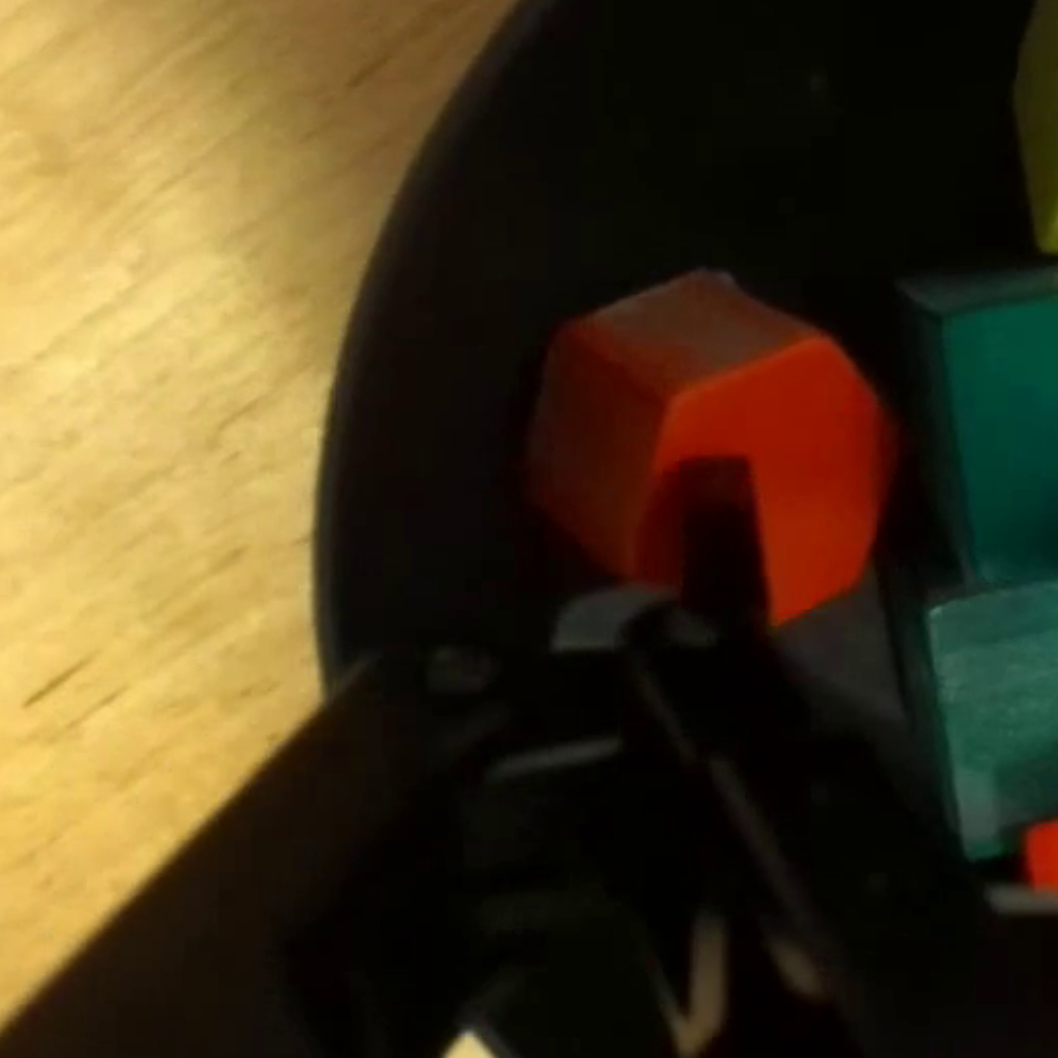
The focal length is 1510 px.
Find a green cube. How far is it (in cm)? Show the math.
Location: (1040, 363)
Opposite edges: (1027, 270), (1057, 575)
Apparent span = sqrt((1057 - 1027)**2 + (575 - 270)**2) = 306 px
Actual span ~ 3.6 cm
Depth = focal length * actual span / apparent span = 1510 * 3.6 / 306 = 17.8 cm
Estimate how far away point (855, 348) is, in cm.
19.5
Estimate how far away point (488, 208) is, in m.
0.166
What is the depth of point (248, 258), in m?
0.198
